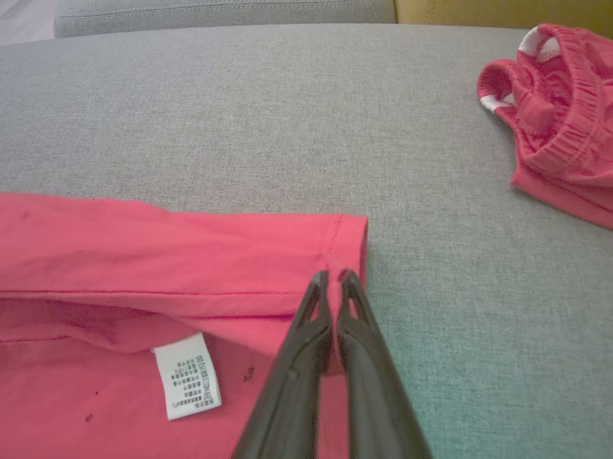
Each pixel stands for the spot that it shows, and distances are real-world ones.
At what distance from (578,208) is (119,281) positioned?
240 mm

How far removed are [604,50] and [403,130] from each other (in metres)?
0.139

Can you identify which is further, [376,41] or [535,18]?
[535,18]

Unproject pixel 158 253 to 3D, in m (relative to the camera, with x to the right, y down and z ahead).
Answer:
(-0.061, 0.010, 0.135)

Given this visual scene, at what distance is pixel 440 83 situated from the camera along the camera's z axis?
25.0 centimetres

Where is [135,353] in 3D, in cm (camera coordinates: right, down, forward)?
(-7.8, 5.7, 14.5)

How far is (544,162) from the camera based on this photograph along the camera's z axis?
0.163m

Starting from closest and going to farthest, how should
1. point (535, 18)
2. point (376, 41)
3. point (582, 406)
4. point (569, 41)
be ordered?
point (582, 406) → point (569, 41) → point (376, 41) → point (535, 18)

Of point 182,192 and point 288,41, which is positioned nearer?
point 182,192

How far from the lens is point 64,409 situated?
13.7 cm

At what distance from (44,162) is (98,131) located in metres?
0.041

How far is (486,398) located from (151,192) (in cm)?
21.5

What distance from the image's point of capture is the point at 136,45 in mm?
333

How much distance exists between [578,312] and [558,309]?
0.40 inches

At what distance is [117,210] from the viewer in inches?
6.30

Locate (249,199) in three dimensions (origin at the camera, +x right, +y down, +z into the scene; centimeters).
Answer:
(-3.4, -1.8, 19.4)

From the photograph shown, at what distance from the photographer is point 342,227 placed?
0.454 ft

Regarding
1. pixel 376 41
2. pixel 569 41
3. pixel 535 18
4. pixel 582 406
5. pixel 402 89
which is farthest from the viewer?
pixel 535 18

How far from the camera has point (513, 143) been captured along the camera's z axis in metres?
0.207

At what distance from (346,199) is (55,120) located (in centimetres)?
23.5

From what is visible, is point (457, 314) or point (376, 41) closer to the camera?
point (457, 314)

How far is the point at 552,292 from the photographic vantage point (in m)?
0.150

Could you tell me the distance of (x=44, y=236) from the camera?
5.80 inches
